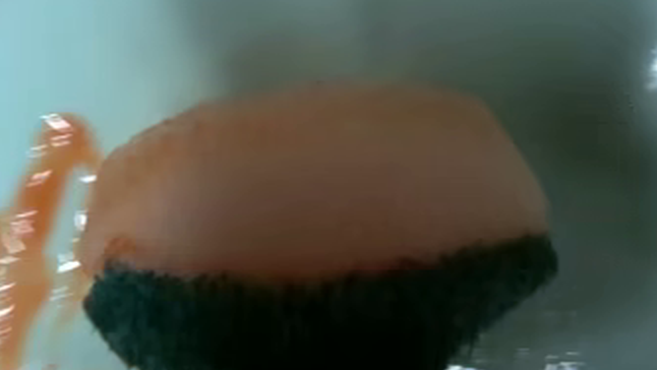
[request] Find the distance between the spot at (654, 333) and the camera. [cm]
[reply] 12.2 cm.
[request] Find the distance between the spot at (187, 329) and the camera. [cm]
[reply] 6.9 cm.
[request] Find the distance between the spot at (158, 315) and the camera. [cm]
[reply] 7.1 cm.
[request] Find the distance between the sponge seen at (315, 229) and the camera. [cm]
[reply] 7.4 cm.
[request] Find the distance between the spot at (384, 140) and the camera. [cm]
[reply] 8.1 cm.
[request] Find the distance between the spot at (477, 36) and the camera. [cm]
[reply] 9.0 cm.
